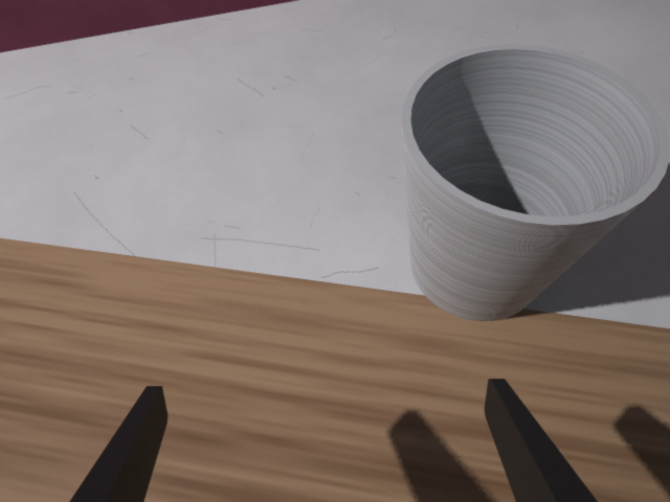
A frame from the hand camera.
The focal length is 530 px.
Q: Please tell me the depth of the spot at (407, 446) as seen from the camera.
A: I'd estimate 20.6 centimetres.
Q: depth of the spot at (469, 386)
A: Somewhere near 21.9 centimetres.
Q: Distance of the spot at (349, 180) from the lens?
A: It's roughly 28.3 centimetres from the lens.
